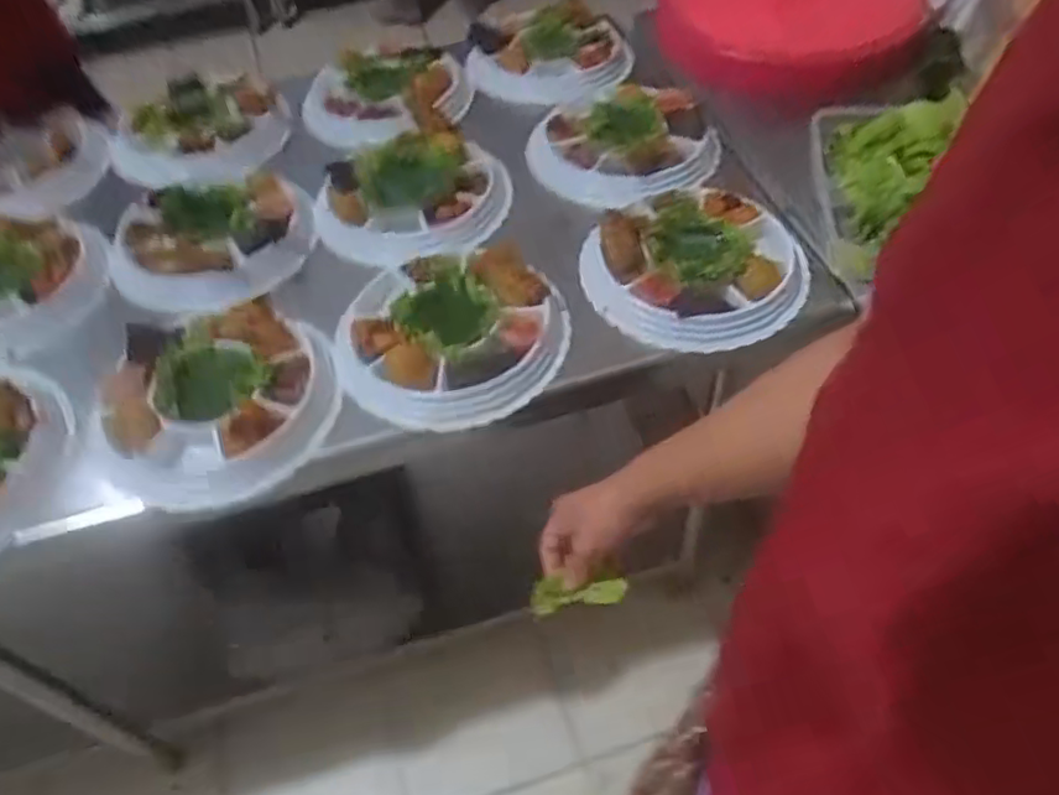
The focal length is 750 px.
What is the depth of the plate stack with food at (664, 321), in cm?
77.7
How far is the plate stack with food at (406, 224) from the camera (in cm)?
87.6
